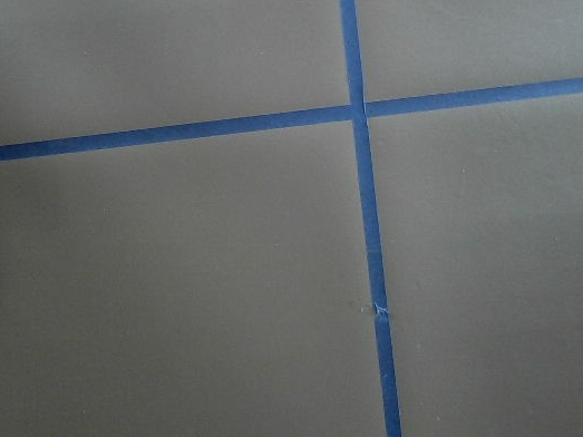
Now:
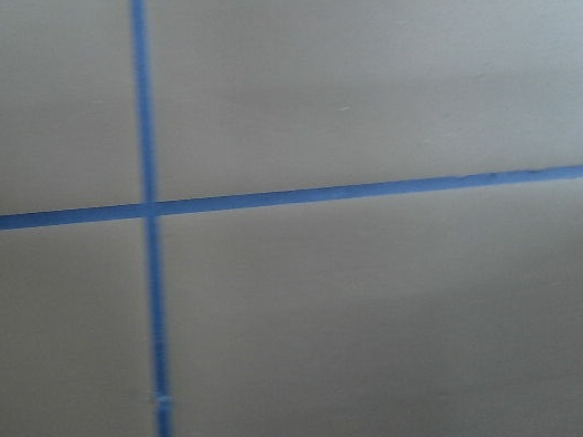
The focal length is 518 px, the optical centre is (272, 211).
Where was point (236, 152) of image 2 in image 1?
[452, 43]
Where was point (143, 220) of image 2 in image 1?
[352, 122]
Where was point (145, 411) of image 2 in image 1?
[360, 325]
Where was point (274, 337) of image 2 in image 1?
[497, 248]
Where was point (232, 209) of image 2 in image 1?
[448, 107]
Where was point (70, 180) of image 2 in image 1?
[275, 81]
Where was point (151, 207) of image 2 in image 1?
[360, 109]
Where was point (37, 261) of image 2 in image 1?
[245, 169]
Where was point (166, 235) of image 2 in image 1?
[377, 139]
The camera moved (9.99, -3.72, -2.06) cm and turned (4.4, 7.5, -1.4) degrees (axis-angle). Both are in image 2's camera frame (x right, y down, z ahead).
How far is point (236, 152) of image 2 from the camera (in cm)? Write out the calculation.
In image 1: (452, 43)
Lens distortion: small
Corrected for the turn = (452, 43) rotated by (-4.4, -7.5, 1.4) degrees = (379, 94)
Disparity in x = 379 - 236 = 143 px
Pixels from centre = 379 - 272 = 107 px
Depth = (focal length * move right - pixels from centre * move ahead) / disparity = (518 * 9.99 - 107 * (-2.06)) / 143 = (5174.82 - (-220.42)) / 143 = 5395.24 / 143 = 37.7 cm
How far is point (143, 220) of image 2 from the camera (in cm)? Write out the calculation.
In image 1: (352, 122)
Lens distortion: small
Corrected for the turn = (352, 122) rotated by (-4.4, -7.5, 1.4) degrees = (285, 164)
Disparity in x = 285 - 143 = 142 px
Pixels from centre = 285 - 272 = 13 px
Depth = (focal length * move right - pixels from centre * move ahead) / disparity = (518 * 9.99 - 13 * (-2.06)) / 142 = (5174.82 - (-26.78)) / 142 = 5201.6 / 142 = 36.6 cm
